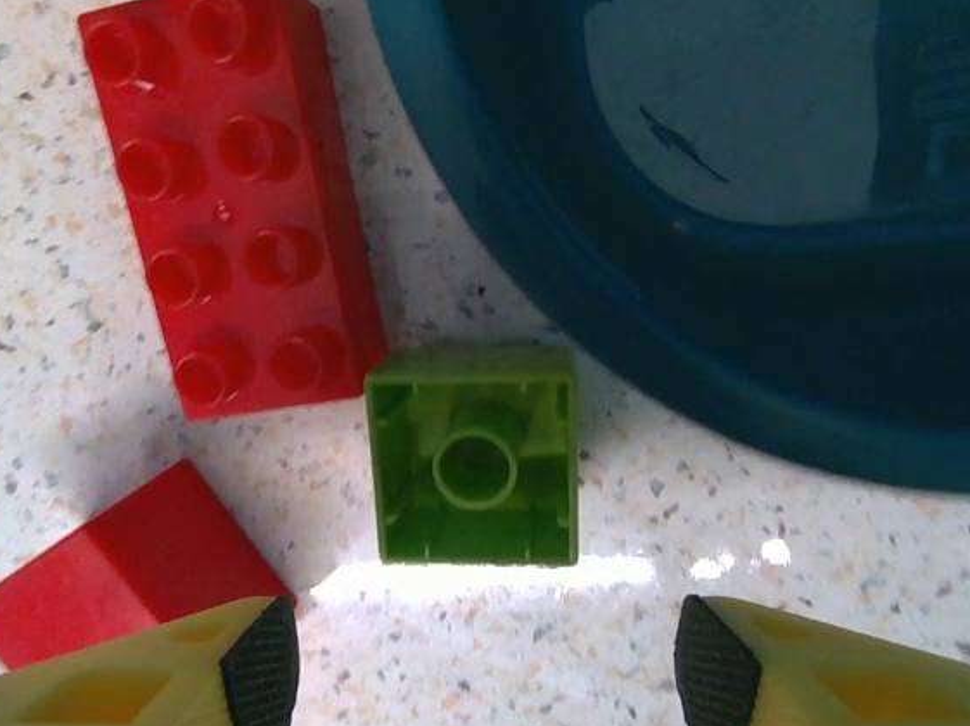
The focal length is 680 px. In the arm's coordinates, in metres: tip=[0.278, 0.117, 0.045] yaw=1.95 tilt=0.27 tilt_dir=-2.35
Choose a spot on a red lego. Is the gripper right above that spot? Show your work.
Red lego: pixel (210, 71)
Spot straight below the gripper: (495, 581)
Gap right in the picture ≈ -0.041 m
Gap up in the picture ≈ 0.078 m
Picture right, in the arm's axes = (cos(yaw), sin(yaw)) = (cos(1.95), sin(1.95)) = (-0.370, 0.929)
Picture up, in the arm's axes = (-sin(yaw), cos(yaw)) = (-0.929, -0.370)
Move = gap right × picture right + gap up × picture up = -0.041 × (-0.370, 0.929) + 0.078 × (-0.929, -0.370) = (-0.057, -0.067) m
New position = tip + move = (0.278, 0.117) + (-0.057, -0.067) = (0.221, 0.050) m
Length of the move = √((-0.057)² + (-0.067)²) = 0.088 m
Lined up (within 0.02 m)? 0.088 ≥ 0.02, so no
